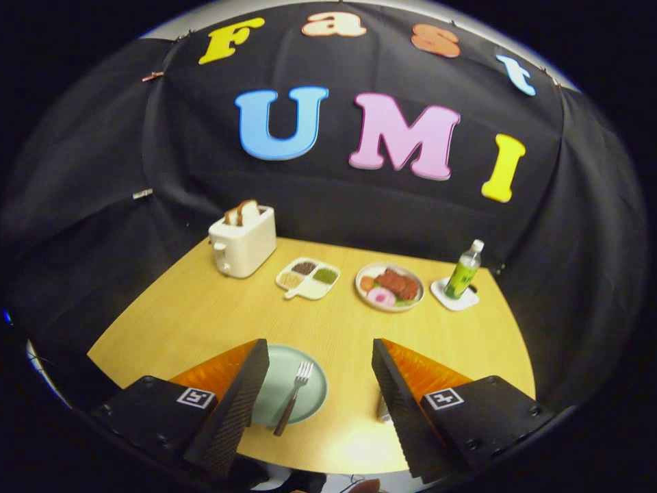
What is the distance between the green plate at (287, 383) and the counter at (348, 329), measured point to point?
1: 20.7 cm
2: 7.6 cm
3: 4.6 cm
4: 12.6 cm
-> 1
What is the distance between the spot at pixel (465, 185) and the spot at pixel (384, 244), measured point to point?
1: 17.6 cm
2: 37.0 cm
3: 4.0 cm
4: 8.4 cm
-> 2
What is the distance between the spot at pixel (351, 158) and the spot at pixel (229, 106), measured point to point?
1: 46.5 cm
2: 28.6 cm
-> 1
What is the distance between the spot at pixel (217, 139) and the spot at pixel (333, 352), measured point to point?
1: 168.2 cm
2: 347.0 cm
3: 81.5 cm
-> 3
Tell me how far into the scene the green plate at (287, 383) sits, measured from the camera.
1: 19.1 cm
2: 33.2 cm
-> 2
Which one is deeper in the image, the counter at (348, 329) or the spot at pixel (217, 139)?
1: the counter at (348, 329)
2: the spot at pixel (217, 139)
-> 2
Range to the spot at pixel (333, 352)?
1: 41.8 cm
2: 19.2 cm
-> 1
